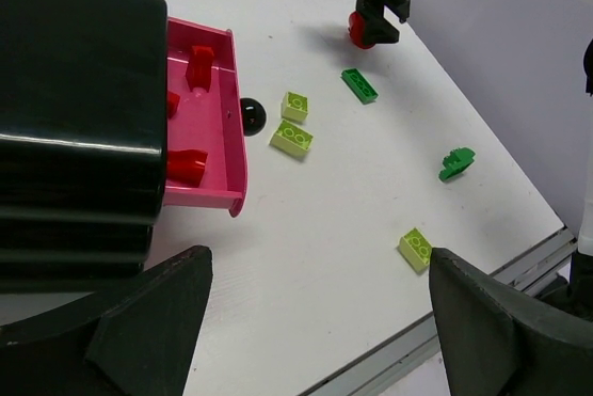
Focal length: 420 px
Question: Does moving the small dark green lego at (461, 157) a short way to the left in the image take it farther from the small green brick at (292, 140)?
Answer: no

Question: Interpolating halfway from the small green brick at (292, 140) toward the small dark green lego at (461, 157), is the new point to the left or right of where you started?
Answer: right

